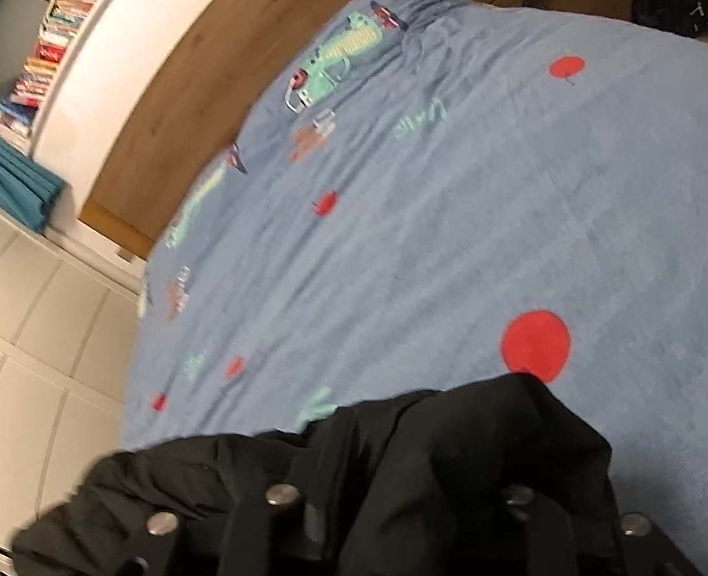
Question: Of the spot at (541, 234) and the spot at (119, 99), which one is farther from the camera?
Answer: spot at (119, 99)

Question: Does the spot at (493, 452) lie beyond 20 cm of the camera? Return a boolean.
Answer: False

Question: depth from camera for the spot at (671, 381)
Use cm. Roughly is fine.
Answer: 14

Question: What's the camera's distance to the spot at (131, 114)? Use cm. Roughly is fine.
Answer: 127

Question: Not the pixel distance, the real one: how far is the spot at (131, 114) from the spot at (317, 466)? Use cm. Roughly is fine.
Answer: 162

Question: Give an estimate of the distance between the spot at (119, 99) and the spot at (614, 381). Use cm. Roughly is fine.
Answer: 171

